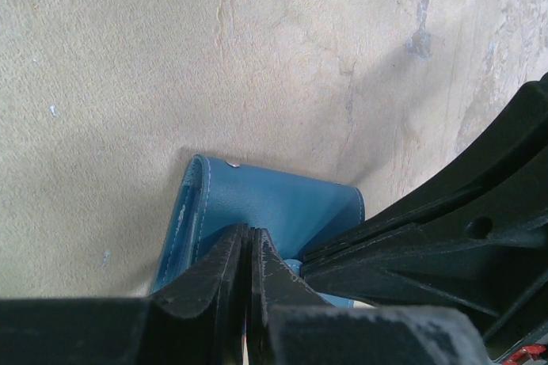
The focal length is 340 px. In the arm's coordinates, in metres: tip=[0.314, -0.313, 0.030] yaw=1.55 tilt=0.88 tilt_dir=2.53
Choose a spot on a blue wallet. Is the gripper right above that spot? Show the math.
Blue wallet: pixel (306, 208)
Going straight down, the gripper lands at: (225, 222)
Offset right in the picture ≈ 0.037 m
Offset up in the picture ≈ 0.006 m
Picture right, in the arm's axes = (cos(yaw), sin(yaw)) = (cos(1.55), sin(1.55)) = (0.021, 1.000)
Picture up, in the arm's axes = (-sin(yaw), cos(yaw)) = (-1.000, 0.021)
Move = offset right × picture right + offset up × picture up = 0.037 × (0.021, 1.000) + 0.006 × (-1.000, 0.021) = (-0.005, 0.037) m
Goal = tip + move = (0.314, -0.313) + (-0.005, 0.037) = (0.309, -0.276) m
Distance to move = √((-0.005)² + 0.037²) = 0.037 m
Lined up (within 0.02 m)? 0.037 ≥ 0.02, so no
